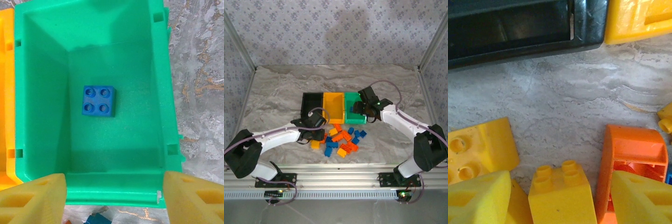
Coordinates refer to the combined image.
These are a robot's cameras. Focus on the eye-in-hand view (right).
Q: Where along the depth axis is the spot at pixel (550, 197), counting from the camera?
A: The camera sees the spot at pixel (550, 197) at a depth of 8.9 cm.
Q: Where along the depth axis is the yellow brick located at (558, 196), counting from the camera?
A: The camera sees the yellow brick located at (558, 196) at a depth of 8.9 cm.
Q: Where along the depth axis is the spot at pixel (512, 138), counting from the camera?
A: The camera sees the spot at pixel (512, 138) at a depth of 11.6 cm.
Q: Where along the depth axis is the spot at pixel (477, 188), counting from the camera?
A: The camera sees the spot at pixel (477, 188) at a depth of 7.0 cm.
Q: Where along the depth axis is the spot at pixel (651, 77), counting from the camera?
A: The camera sees the spot at pixel (651, 77) at a depth of 12.0 cm.
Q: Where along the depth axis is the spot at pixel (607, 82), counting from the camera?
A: The camera sees the spot at pixel (607, 82) at a depth of 11.9 cm.
